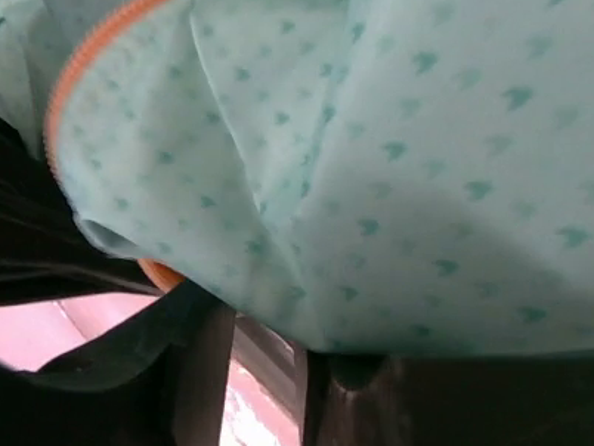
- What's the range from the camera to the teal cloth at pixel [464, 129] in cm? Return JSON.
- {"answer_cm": 6.7}
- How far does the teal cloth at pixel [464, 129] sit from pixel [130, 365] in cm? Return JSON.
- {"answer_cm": 5.1}
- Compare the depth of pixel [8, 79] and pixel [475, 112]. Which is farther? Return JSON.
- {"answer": "pixel [8, 79]"}
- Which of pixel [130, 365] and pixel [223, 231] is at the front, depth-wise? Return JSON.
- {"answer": "pixel [130, 365]"}
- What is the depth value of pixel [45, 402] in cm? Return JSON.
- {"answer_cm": 5.0}
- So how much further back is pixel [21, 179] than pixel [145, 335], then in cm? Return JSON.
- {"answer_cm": 7.1}
